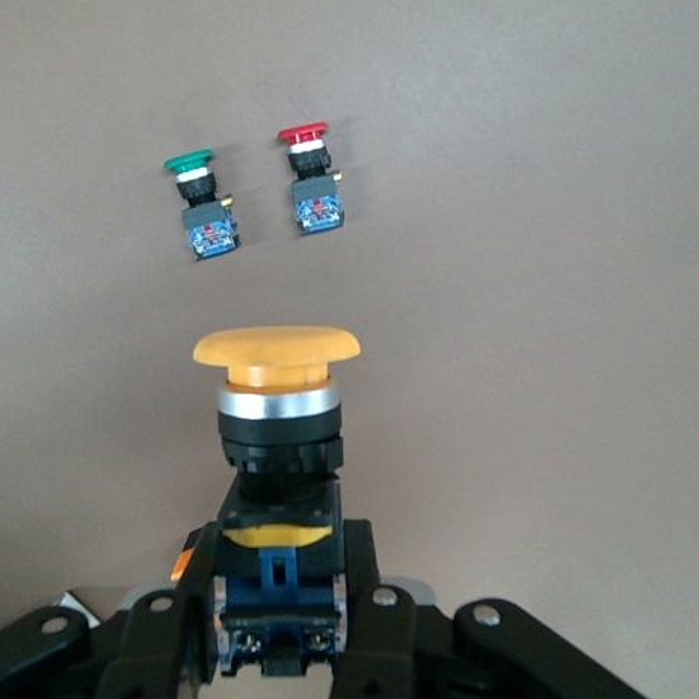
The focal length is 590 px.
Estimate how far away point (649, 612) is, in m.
0.57
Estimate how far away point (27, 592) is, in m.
0.58
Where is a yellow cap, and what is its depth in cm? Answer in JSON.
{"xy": [266, 358], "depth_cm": 13.2}
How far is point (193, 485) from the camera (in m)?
0.54
